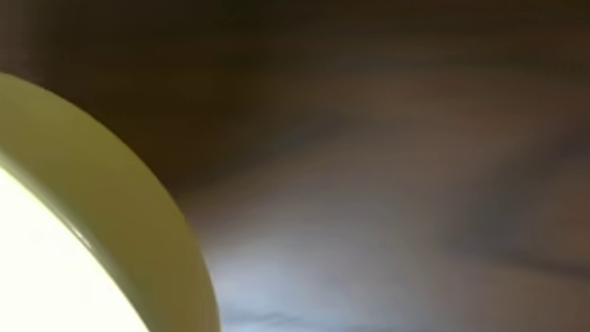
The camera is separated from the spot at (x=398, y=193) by 0.19 m.
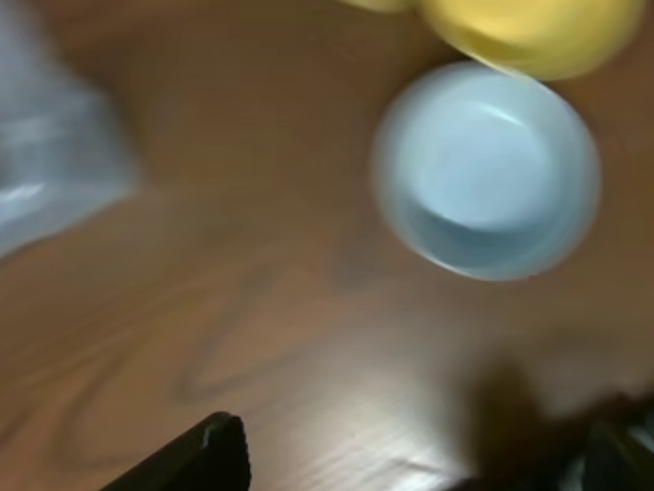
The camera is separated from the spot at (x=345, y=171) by 0.39 m.
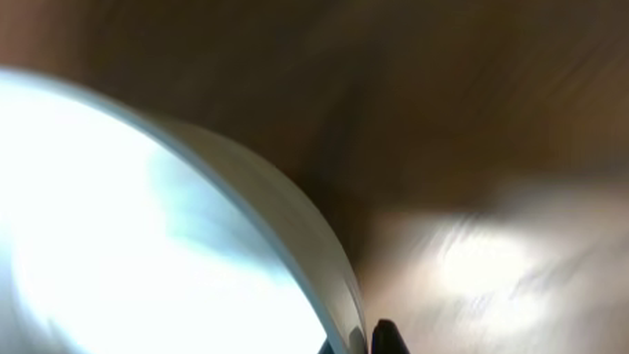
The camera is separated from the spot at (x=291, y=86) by 0.12 m.
